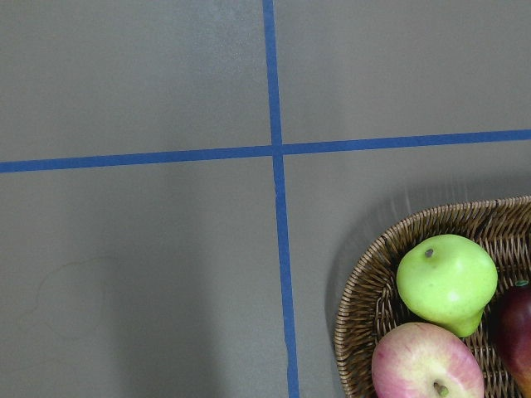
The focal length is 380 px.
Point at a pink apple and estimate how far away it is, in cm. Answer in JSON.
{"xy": [427, 365], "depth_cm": 28.1}
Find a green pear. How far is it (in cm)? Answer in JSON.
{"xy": [447, 283], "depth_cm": 29.6}
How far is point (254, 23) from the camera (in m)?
0.37
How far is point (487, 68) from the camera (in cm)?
37.6
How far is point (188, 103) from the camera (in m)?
0.36
